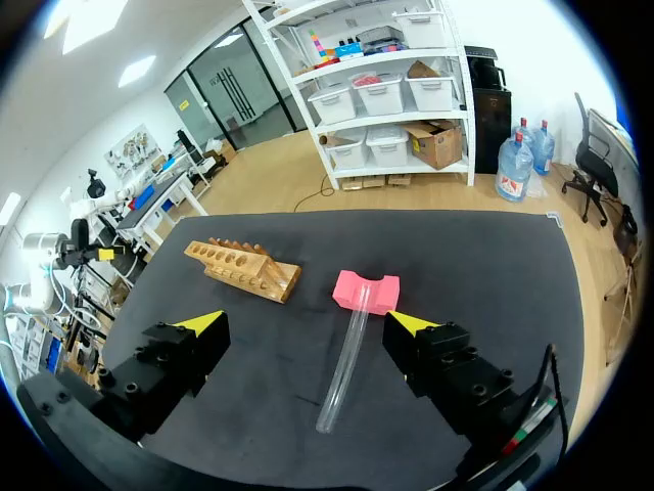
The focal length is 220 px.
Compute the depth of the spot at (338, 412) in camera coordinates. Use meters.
0.199 m
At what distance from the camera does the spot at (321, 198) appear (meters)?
1.848 m
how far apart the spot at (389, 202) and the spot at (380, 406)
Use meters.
1.473 m
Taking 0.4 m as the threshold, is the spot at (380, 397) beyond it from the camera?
no
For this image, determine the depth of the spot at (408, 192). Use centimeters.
148.5 cm
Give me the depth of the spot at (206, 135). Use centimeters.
401.2 cm
